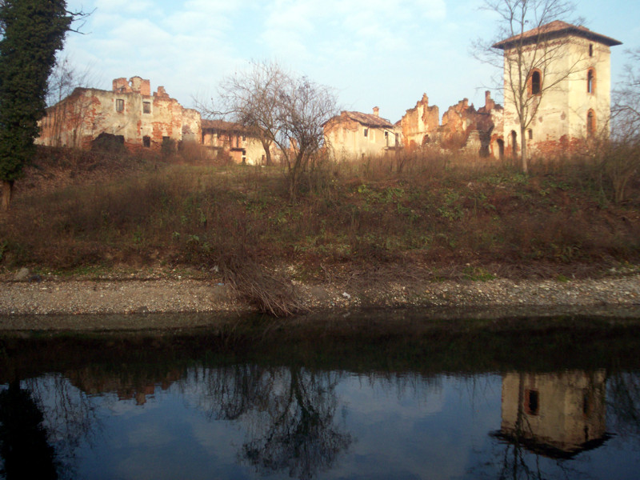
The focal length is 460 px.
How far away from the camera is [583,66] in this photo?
2944cm

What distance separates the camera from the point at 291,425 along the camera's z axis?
23.0 feet

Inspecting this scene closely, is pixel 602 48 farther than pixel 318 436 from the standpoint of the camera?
Yes

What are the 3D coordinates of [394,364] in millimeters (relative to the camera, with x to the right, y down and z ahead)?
(1523, 2533, 9383)

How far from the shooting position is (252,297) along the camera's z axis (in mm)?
13648

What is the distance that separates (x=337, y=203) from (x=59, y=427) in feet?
47.2

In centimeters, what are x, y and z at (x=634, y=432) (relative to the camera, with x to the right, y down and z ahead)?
(440, 270, 646)

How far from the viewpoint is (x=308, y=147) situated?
66.5 feet

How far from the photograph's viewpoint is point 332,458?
592 centimetres

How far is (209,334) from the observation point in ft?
38.1

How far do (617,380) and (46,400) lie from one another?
985cm

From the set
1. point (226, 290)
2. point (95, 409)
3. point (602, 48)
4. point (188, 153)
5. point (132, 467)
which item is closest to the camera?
point (132, 467)

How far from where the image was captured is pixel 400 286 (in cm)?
1466

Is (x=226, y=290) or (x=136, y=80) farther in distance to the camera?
(x=136, y=80)

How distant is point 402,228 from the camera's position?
17.9 m

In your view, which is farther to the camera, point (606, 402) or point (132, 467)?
point (606, 402)

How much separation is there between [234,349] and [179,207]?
9867mm

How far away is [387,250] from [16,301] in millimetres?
11569

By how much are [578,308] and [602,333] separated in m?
2.57

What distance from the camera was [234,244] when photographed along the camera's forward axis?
49.8ft

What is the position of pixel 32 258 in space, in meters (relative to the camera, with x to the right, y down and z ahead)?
(-9.32, 0.61, 14.94)

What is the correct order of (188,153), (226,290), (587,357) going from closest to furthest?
(587,357) → (226,290) → (188,153)

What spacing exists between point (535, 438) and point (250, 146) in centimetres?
4223
